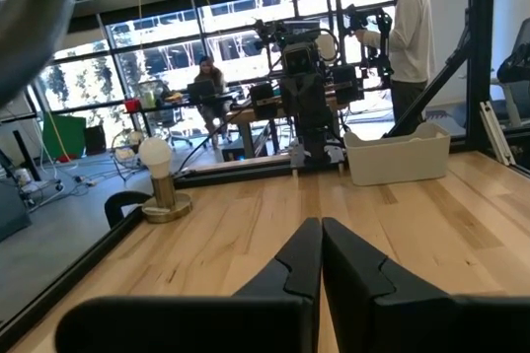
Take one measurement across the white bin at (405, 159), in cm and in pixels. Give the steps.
True size: about 18.0 cm
Edges: (349, 160), (448, 148)
Apparent size = sqrt((448 - 349)^2 + (160 - 148)^2) = 100 px
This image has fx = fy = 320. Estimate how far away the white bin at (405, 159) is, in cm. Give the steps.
Distance = focal length * true size / apparent size = 320 * 18.0 / 100 = 57.6 cm
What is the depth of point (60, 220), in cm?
316.5
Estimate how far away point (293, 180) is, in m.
0.723
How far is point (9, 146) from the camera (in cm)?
363.9
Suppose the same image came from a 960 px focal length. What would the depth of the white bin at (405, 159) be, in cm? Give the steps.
Distance = focal length * true size / apparent size = 960 * 18.0 / 100 = 172.8 cm
